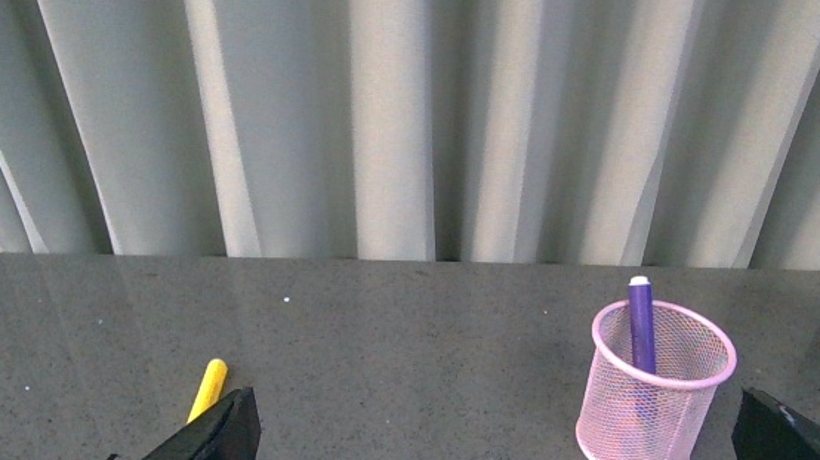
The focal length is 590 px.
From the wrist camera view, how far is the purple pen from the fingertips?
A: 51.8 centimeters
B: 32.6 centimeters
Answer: B
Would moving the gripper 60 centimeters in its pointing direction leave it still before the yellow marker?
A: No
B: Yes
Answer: A
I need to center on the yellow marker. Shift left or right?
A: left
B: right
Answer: A
